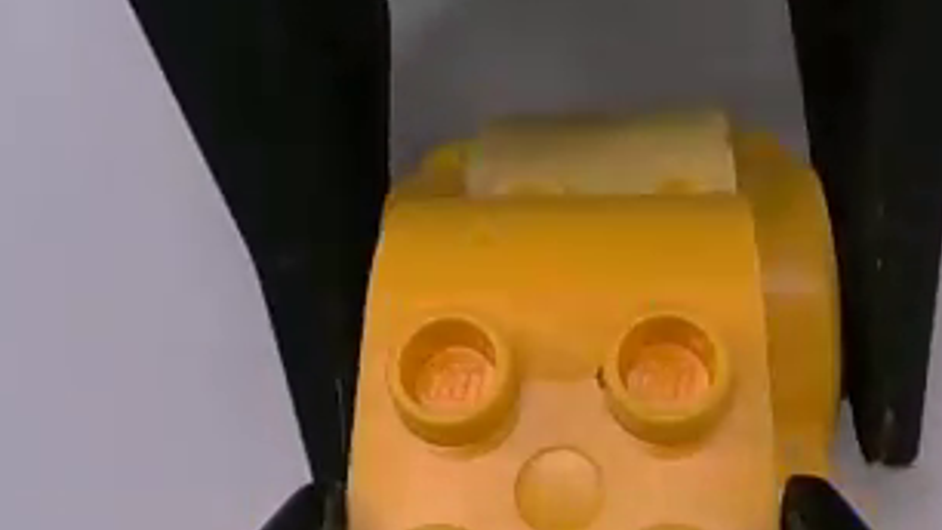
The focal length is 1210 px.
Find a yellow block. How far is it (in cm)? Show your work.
Pixel: (601, 358)
Edges: (351, 460), (777, 498)
Size in the image = √((777 − 351)² + (498 − 460)²) = 428 px
Actual size ≈ 3.2 cm
Distance = focal length × actual size / size in the image = 1210 × 3.2 / 428 = 9.0 cm
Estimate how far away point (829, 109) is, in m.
0.15
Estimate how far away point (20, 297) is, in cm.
18.2
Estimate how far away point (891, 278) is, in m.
0.14
